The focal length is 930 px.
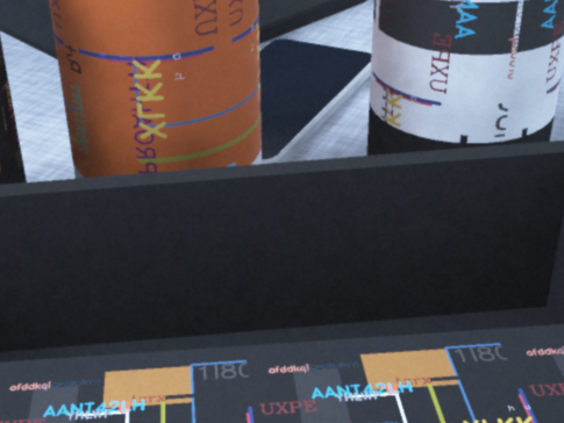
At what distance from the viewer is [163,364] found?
24.9 cm

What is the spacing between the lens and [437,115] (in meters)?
0.424

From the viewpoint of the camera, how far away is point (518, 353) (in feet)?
0.830

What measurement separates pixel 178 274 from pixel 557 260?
14.8 centimetres

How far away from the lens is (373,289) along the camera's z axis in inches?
14.59

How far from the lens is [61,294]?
13.84 inches

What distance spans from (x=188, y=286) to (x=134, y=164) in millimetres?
61

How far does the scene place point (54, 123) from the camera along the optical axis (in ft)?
1.763

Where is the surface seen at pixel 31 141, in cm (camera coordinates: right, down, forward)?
(-14.2, -4.0, 51.9)

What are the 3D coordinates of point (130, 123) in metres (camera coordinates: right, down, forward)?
(-0.061, -0.036, 0.374)

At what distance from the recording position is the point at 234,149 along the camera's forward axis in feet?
1.304

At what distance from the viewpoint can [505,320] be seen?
380 mm

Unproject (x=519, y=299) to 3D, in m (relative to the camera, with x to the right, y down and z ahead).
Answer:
(0.095, 0.035, 0.383)

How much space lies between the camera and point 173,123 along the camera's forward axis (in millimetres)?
375
